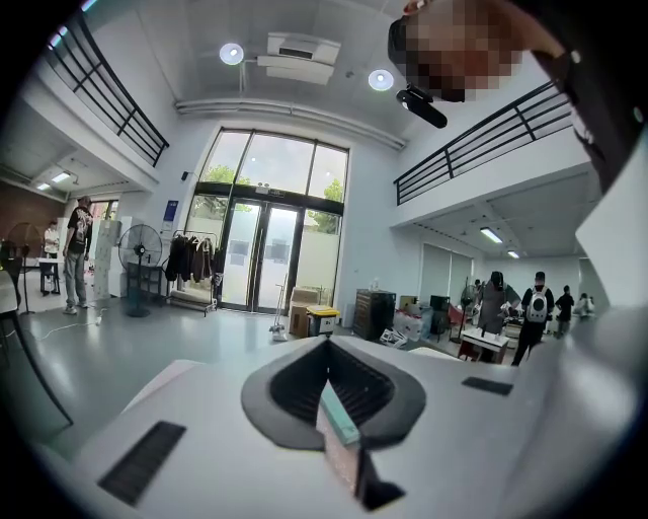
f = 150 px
Depth reading at pixel (388, 176)? No need to be exact. -> approximately 3.7m
Tell me the distance between the camera and pixel (321, 221). No need to be exact. -> approximately 3.5m
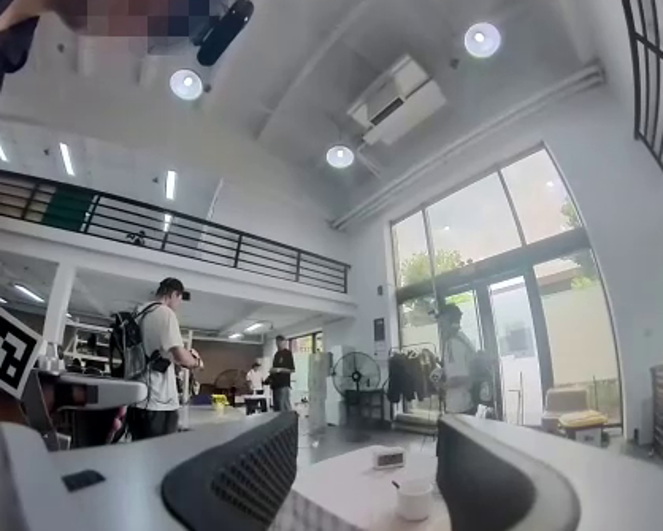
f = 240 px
Depth reading at pixel (321, 520)? No need to be exact. -> approximately 0.5m
Tell me the distance between the camera and pixel (313, 474). No need to be exact. -> approximately 0.7m
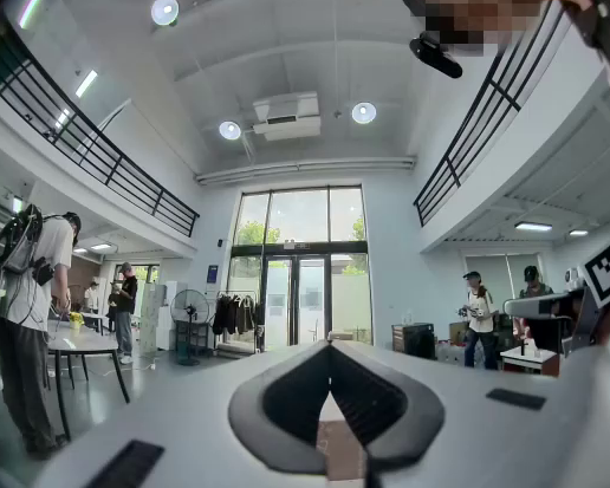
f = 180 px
Depth reading at pixel (263, 140)? No need to be exact. -> approximately 5.0m
Tell me the distance between the camera and pixel (179, 329). No need to be exact. -> approximately 3.6m
